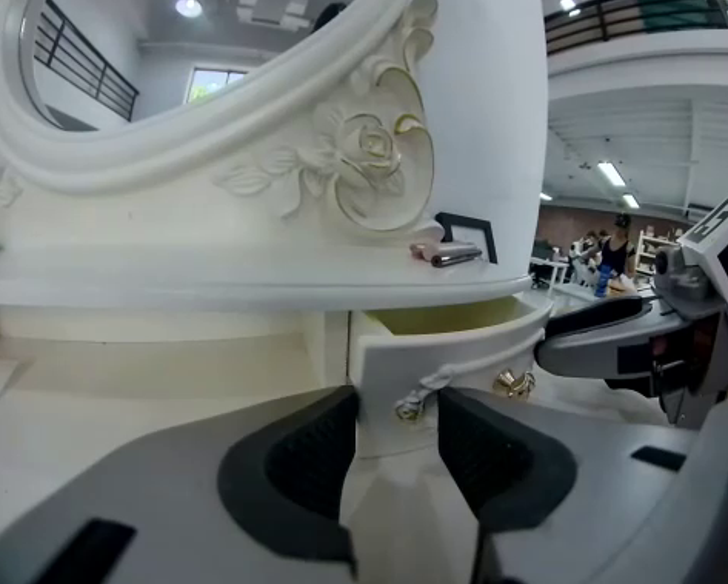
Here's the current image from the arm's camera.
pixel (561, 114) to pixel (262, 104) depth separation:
1.600 m
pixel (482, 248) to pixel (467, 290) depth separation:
0.203 m
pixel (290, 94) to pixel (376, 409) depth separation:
0.051 m
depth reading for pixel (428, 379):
0.101 m
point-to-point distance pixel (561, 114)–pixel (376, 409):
3.605 m
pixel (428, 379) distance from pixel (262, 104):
0.228 m
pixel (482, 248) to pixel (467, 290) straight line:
0.248 m
